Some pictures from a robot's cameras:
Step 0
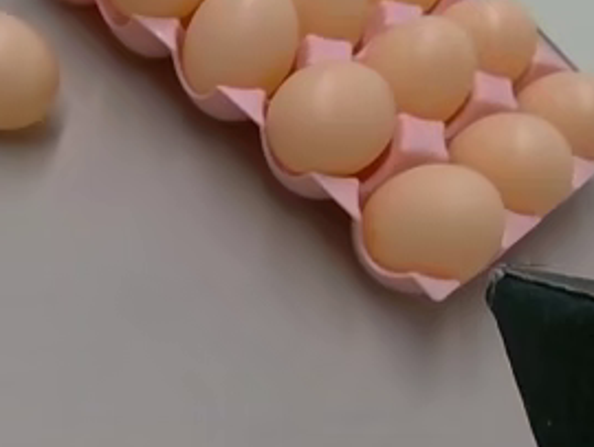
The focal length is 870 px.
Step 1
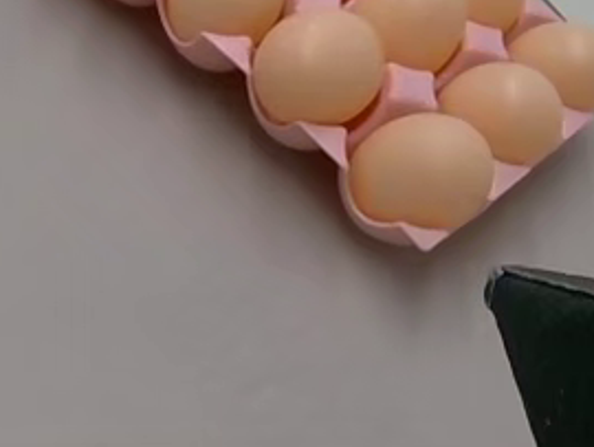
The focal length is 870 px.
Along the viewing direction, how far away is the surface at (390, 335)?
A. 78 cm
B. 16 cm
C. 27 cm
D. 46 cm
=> C
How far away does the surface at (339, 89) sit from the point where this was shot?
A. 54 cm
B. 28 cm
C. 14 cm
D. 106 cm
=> B
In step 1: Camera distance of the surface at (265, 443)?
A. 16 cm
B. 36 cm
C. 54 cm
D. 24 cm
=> D
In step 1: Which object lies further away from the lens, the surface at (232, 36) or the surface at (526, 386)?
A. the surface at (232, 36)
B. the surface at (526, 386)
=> A
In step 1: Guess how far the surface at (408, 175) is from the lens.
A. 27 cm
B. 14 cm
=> A
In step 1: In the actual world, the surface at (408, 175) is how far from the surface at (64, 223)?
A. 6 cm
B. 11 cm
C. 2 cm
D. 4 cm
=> B
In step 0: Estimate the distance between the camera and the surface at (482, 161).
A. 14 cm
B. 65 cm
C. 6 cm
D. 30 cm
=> D
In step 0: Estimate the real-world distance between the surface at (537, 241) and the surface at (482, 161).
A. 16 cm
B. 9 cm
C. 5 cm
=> C
